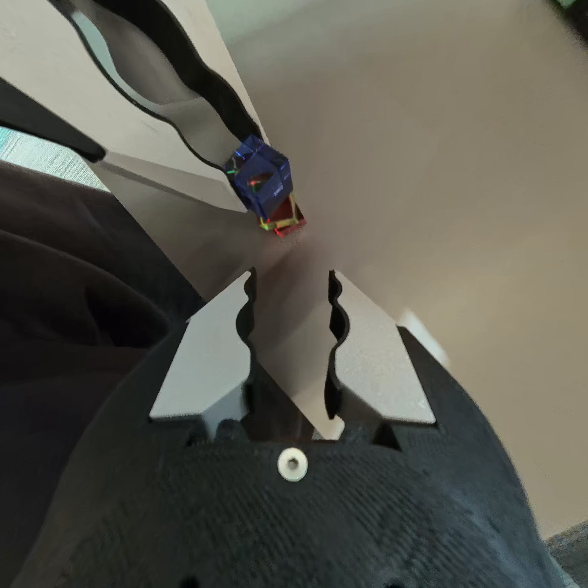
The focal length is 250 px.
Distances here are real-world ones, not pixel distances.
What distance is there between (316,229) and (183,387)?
0.530ft

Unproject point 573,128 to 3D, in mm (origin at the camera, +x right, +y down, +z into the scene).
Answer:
(188, -111, 166)

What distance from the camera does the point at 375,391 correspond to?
2.70 inches

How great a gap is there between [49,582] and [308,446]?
46 millimetres

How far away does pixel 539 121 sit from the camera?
16.9cm

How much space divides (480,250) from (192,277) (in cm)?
23.5

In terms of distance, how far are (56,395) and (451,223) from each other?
0.26 metres

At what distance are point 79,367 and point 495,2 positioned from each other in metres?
0.35

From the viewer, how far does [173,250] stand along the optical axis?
22.3cm

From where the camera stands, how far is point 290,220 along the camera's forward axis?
0.17m

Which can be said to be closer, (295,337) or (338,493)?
(338,493)

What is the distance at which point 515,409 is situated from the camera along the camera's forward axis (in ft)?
0.63

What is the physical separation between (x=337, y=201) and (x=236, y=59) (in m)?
0.14

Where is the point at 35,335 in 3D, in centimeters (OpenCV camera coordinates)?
(-14.0, 2.2, 13.4)

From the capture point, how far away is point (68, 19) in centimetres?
6.8

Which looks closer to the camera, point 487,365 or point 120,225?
point 487,365

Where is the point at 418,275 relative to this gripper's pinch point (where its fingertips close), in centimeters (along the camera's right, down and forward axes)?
(9.8, 0.0, 4.0)

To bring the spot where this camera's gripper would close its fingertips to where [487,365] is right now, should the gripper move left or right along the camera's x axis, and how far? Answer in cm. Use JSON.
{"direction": "right", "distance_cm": 15.1}

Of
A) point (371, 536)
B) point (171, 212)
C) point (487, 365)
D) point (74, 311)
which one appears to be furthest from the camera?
point (171, 212)

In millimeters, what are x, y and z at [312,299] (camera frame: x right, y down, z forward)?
(16, 5, 209)

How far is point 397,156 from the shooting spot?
185mm

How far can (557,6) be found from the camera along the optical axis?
0.16 meters

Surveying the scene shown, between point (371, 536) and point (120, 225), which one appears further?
point (120, 225)

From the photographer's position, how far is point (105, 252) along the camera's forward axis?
0.21 metres

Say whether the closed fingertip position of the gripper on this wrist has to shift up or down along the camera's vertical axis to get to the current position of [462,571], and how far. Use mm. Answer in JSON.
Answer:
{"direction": "down", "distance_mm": 57}

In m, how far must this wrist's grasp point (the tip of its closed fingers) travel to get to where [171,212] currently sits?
0.14

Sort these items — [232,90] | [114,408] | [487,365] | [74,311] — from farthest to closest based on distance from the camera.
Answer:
[487,365] → [74,311] → [232,90] → [114,408]
